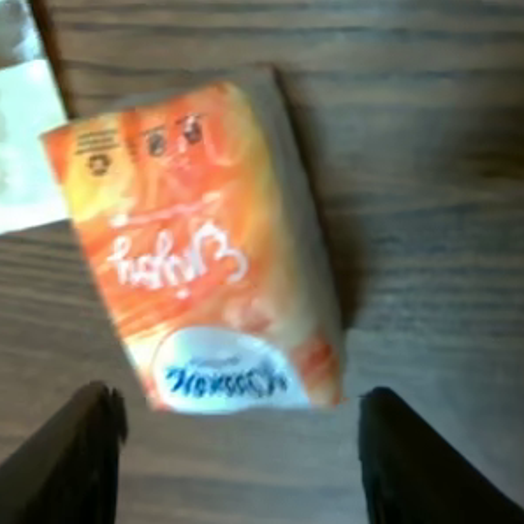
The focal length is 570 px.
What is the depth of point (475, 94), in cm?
11.9
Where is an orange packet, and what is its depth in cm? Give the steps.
Position in the image: (178, 169)
Edges: (158, 103), (246, 409)
Span in pixels = √((246 − 158)² + (409 − 103)²) = 318 px
True span ≈ 6.7 cm
Depth = focal length × true span / span in pixels = 570 × 6.7 / 318 = 12.0 cm
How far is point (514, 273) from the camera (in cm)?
12.8
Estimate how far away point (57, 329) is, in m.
0.181
